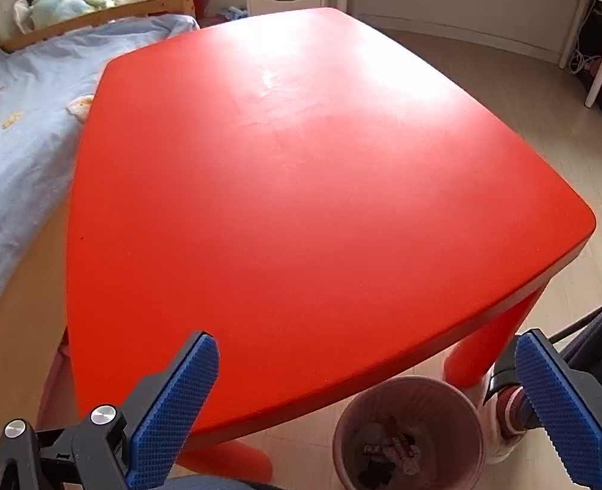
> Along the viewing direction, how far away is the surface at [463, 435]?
46.0 centimeters
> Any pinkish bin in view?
yes
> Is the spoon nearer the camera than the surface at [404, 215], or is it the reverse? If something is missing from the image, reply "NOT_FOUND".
NOT_FOUND
